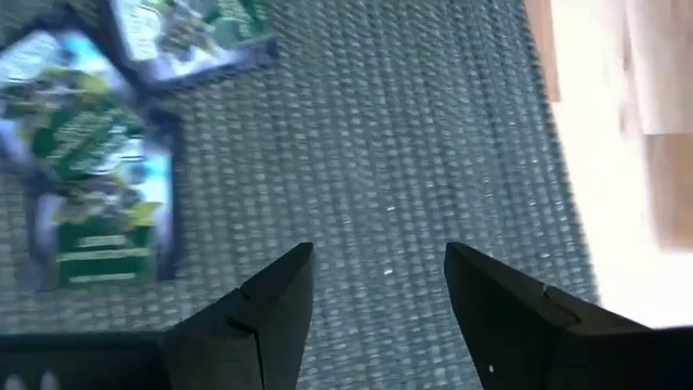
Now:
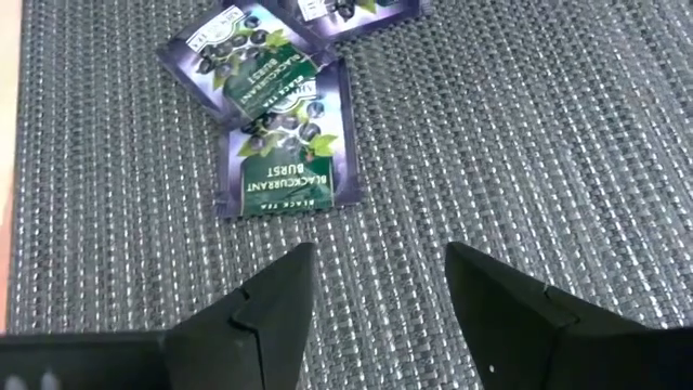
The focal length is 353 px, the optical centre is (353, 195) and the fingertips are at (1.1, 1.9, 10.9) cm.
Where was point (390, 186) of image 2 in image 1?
[215, 257]
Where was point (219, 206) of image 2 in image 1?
[29, 273]
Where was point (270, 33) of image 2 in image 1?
[89, 75]
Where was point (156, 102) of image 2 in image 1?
out of view
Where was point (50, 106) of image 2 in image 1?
out of view
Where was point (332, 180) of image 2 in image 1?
[153, 252]
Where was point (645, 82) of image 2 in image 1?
[479, 160]
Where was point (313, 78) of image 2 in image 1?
[138, 136]
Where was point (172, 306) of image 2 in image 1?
out of view
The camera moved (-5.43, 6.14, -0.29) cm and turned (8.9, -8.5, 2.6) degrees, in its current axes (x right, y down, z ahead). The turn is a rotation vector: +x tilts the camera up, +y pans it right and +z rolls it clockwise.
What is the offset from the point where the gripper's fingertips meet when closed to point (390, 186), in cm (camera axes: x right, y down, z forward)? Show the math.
Same point in image 1: (215, 257)
Lens distortion: small
Corrected for the turn = (215, 257) rotated by (-8.9, 8.5, -2.6) degrees = (272, 317)
Parallax in y = 317 - 186 = 131 px
Pixels from centre = 317 - 195 = 122 px
Depth = (focal length * move down - pixels from centre * move ahead) / parallax = (353 * 6.14 - 122 * (-0.29)) / 131 = (2167.42 - (-35.38)) / 131 = 2202.8 / 131 = 16.8 cm
Right of the camera = (x - centre x) * depth / focal length = (390 - 353) * 16.8 / 353 = 1.8 cm
Down from the camera = (y - centre y) * depth / focal length = (186 - 195) * 16.8 / 353 = -0.4 cm
From the fingertips = (right, down, depth) - fingertips = (1.8, -0.4, 16.8) - (1.1, 1.9, 10.9) = (0.7, -2.3, 5.9) cm
Is that point where the fingertips would close? no
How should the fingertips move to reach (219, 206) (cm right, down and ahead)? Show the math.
Same point in image 1: (29, 273)
Lens distortion: small
Corrected for the turn = (29, 273) rotated by (-8.9, 8.5, -2.6) degrees = (107, 333)
Parallax in y = 333 - 206 = 127 px
Pixels from centre = 333 - 195 = 138 px
Depth = (focal length * move down - pixels from centre * move ahead) / parallax = (353 * 6.14 - 138 * (-0.29)) / 127 = (2167.42 - (-40.02)) / 127 = 2207.44 / 127 = 17.4 cm
Right of the camera = (x - centre x) * depth / focal length = (219 - 353) * 17.4 / 353 = -6.6 cm
Down from the camera = (y - centre y) * depth / focal length = (206 - 195) * 17.4 / 353 = 0.5 cm
From the fingertips = (right, down, depth) - fingertips = (-6.6, 0.5, 17.4) - (1.1, 1.9, 10.9) = (-7.7, -1.4, 6.5) cm
Is that point where the fingertips would close? no
